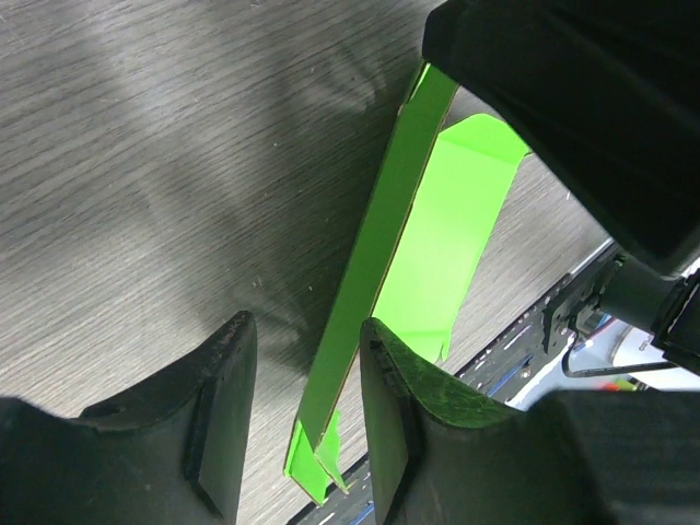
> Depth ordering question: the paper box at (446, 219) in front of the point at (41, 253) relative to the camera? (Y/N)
N
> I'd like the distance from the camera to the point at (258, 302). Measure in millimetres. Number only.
220
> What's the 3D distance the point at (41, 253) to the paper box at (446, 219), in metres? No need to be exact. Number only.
0.21
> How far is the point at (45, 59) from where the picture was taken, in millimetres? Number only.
128
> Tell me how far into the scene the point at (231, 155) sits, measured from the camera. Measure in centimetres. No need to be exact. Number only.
18
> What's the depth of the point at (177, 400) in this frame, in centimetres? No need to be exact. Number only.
7
